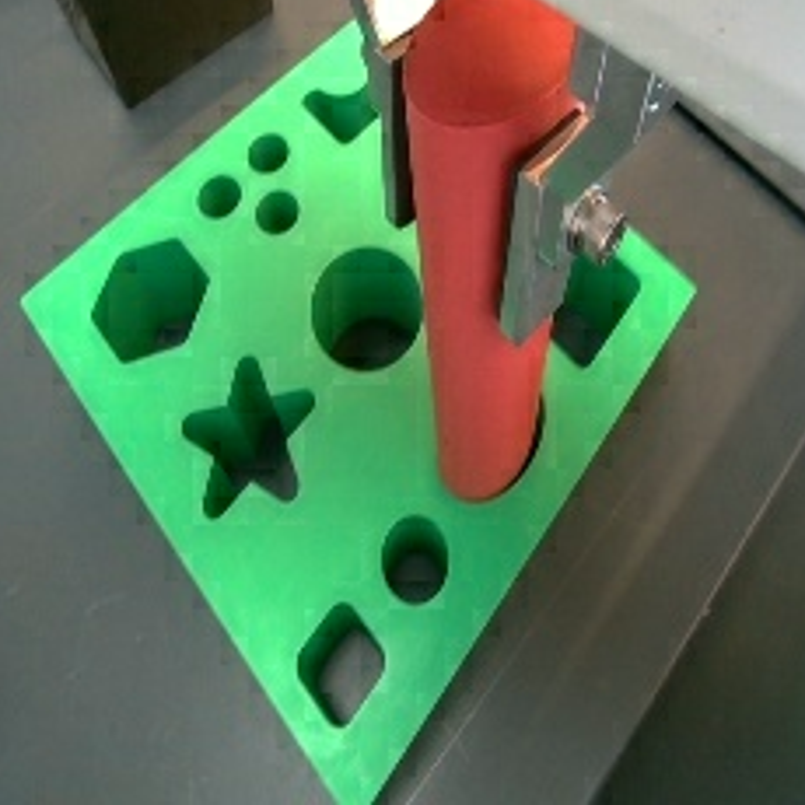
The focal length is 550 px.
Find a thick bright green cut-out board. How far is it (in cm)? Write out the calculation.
Location: (239, 260)
Endpoints: (98, 233), (531, 549)
Size in the image = sqrt((531 - 98)^2 + (549 - 233)^2) = 536 px
True size: about 23.4 cm
Depth = focal length * true size / size in the image = 550 * 23.4 / 536 = 24.0 cm
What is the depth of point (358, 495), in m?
0.225
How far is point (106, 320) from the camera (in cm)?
26.3
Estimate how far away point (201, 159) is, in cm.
28.9
